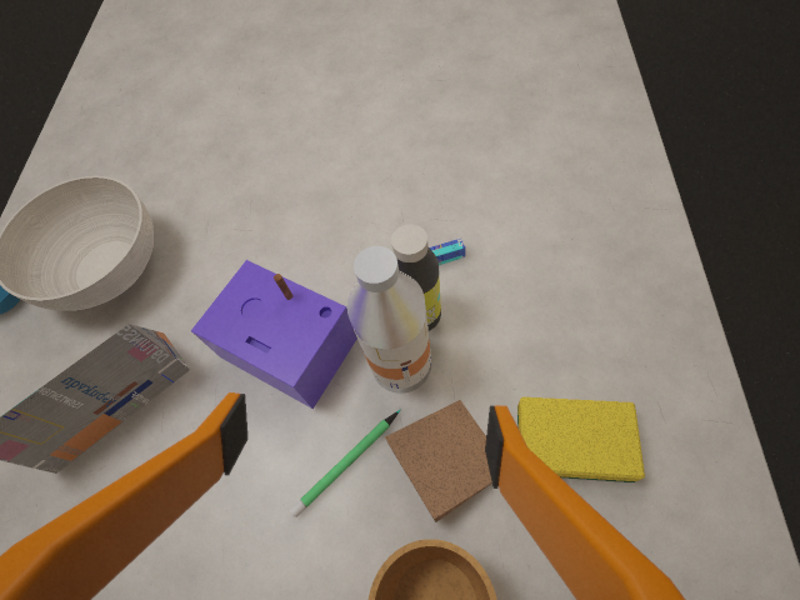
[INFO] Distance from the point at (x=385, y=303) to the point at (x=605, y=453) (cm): 23.6
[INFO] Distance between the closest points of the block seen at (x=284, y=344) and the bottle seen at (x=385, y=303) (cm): 2.4
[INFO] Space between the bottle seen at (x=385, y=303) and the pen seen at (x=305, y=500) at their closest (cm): 1.7
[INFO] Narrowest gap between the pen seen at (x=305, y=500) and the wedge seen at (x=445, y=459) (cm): 1.2
